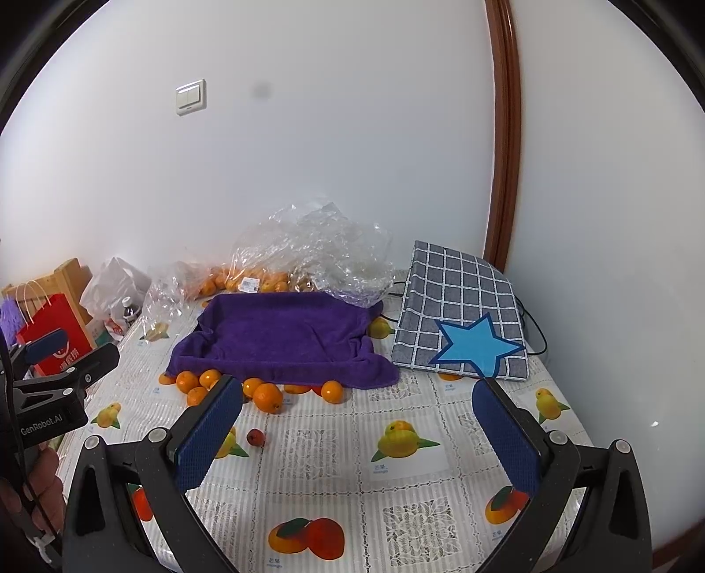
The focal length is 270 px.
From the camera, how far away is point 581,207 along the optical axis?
365 mm

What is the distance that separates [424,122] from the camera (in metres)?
0.545

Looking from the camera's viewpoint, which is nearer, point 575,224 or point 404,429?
point 404,429

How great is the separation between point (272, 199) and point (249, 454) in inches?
22.45

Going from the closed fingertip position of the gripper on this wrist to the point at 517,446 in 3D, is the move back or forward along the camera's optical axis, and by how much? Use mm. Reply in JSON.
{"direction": "back", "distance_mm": 62}

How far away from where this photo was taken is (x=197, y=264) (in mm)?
637

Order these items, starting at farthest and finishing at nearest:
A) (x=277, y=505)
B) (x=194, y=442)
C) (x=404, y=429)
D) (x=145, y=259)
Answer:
1. (x=145, y=259)
2. (x=404, y=429)
3. (x=277, y=505)
4. (x=194, y=442)

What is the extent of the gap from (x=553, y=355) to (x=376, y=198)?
0.568 meters

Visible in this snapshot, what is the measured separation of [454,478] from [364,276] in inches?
16.38

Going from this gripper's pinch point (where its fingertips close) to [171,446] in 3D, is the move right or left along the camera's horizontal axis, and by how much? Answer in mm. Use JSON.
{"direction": "left", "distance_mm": 58}

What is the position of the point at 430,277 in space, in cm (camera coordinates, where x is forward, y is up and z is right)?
(55.7, 4.8, 15.3)

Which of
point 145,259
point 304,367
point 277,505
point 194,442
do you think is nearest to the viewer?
point 194,442

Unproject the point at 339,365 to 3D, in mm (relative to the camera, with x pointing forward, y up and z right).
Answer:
(390, -95, -26)

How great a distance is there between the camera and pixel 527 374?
1.215 ft

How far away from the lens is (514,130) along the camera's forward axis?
498 mm

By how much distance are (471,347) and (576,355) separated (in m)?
0.248

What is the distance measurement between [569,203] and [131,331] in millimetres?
1023

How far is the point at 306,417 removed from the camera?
35.0 cm

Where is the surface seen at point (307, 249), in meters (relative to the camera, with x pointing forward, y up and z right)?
(0.624, 0.118, -0.117)

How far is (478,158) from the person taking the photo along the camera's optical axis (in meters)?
0.594

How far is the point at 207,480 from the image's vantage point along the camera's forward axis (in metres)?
0.248

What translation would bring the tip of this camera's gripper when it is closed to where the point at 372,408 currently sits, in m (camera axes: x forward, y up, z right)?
(0.235, -0.118, 0.021)

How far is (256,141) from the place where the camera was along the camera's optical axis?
0.546 meters

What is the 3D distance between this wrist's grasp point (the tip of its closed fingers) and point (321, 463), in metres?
0.234

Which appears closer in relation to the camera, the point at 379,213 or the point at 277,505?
the point at 277,505

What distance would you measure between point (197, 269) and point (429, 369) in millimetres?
588

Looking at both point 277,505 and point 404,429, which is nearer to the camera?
point 277,505
